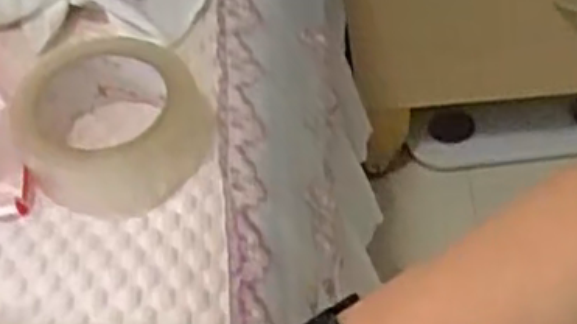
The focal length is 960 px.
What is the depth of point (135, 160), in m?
0.58
